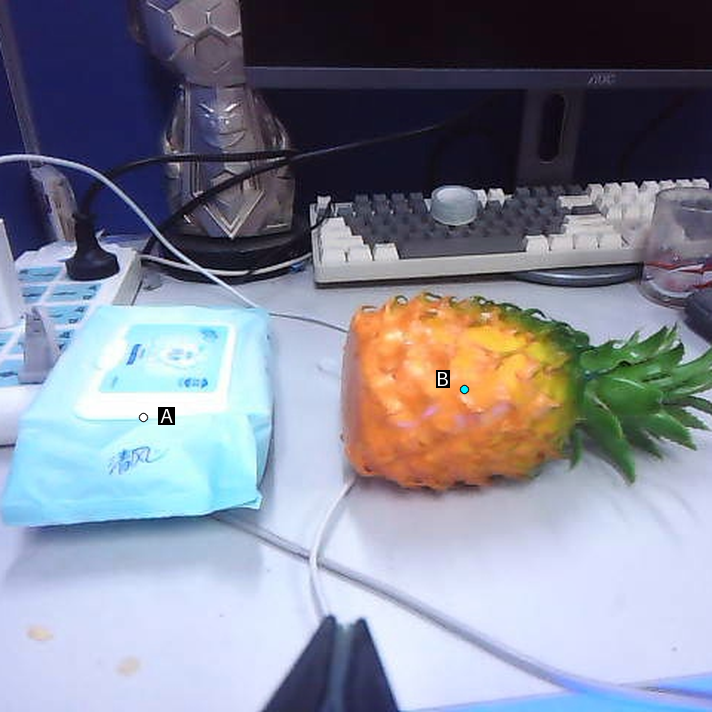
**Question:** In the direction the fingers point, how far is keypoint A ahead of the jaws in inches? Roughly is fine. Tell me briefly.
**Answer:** Looks like 8 inches.

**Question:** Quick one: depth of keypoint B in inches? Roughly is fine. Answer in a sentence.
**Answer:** It's about 13 inches away.

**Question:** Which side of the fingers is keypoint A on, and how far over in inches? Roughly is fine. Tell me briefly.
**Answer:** For keypoint A: 5 inches to the left.

